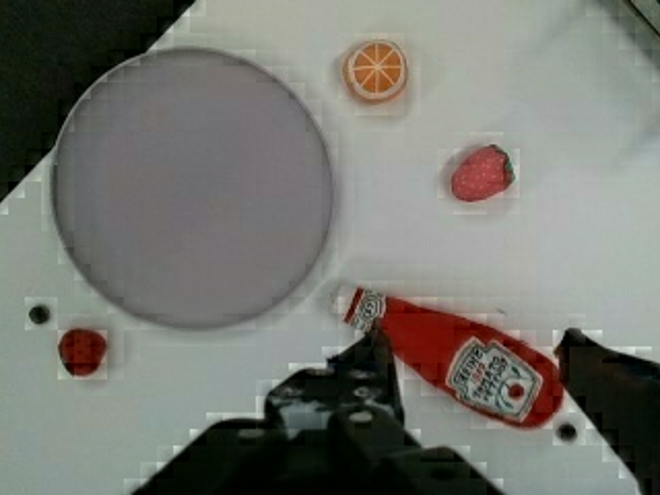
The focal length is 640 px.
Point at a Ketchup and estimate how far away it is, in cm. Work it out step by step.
Position in the image: (496, 376)
Endpoints: (336, 295), (557, 405)
Apparent size = √((557 − 336)² + (405 − 295)²) = 247 px
Real size ≈ 21.1 cm
Depth = focal length × real size ÷ apparent size = 640 × 21.1 ÷ 247 = 54.7 cm
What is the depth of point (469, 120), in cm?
57.7
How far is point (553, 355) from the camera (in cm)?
57.0
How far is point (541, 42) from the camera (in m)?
0.582
